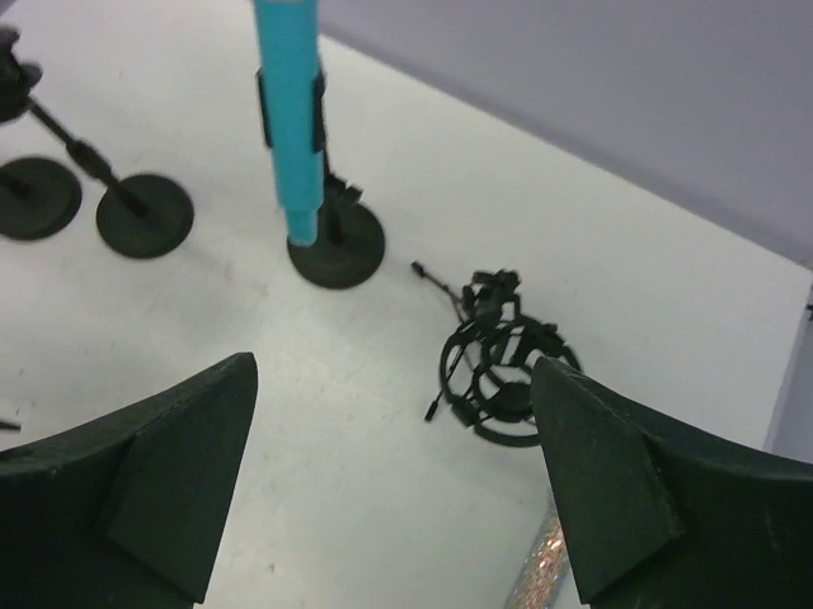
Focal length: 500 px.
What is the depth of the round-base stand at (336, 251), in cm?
59.3
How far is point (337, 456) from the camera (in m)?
0.530
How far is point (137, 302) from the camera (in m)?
0.568
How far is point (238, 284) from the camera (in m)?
0.579
